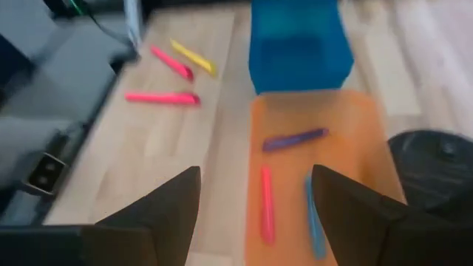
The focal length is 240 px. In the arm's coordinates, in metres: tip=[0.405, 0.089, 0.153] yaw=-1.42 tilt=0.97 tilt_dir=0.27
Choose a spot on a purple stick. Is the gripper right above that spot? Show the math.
Purple stick: pixel (293, 139)
Going straight down, the gripper lands at: (272, 244)
Gap right in the picture ≈ 0.038 m
Gap up in the picture ≈ 0.121 m
Picture right, in the arm's axes = (cos(yaw), sin(yaw)) = (cos(-1.42), sin(-1.42)) = (0.150, -0.989)
Picture up, in the arm's axes = (-sin(yaw), cos(yaw)) = (0.989, 0.150)
Move = gap right · picture right + gap up · picture up = 0.038 · (0.150, -0.989) + 0.121 · (0.989, 0.150) = (0.125, -0.019) m
Target = tip + move = (0.405, 0.089) + (0.125, -0.019) = (0.530, 0.070) m
Distance to move = √(0.125² + (-0.019)²) = 0.126 m
Lined up (within 0.02 m)? 0.126 ≥ 0.02, so no
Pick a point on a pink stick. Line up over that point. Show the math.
Pink stick: pixel (267, 203)
Going straight down, the gripper lands at: (272, 244)
Gap right in the picture ≈ -0.002 m
Gap up in the picture ≈ 0.043 m
Picture right, in the arm's axes = (cos(yaw), sin(yaw)) = (cos(-1.42), sin(-1.42)) = (0.150, -0.989)
Picture up, in the arm's axes = (-sin(yaw), cos(yaw)) = (0.989, 0.150)
Move = gap right · picture right + gap up · picture up = -0.002 · (0.150, -0.989) + 0.043 · (0.989, 0.150) = (0.042, 0.008) m
Target = tip + move = (0.405, 0.089) + (0.042, 0.008) = (0.447, 0.097) m
Distance to move = √(0.042² + 0.008²) = 0.043 m
Lined up to begin with (within 0.02 m)? 0.043 ≥ 0.02, so no
